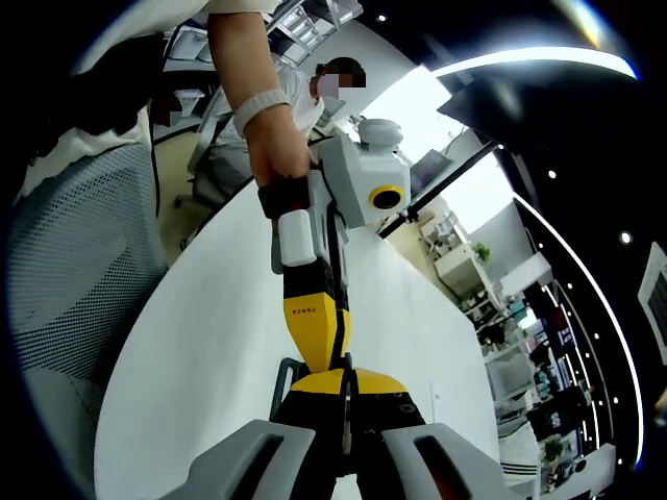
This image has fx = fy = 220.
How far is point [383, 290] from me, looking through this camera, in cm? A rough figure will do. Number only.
55
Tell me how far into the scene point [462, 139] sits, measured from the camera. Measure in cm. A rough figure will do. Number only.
339
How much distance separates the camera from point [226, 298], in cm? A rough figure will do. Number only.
26
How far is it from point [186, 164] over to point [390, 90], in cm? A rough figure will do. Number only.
354
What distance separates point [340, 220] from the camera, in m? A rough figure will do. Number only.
0.19
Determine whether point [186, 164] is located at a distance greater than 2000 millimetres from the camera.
no
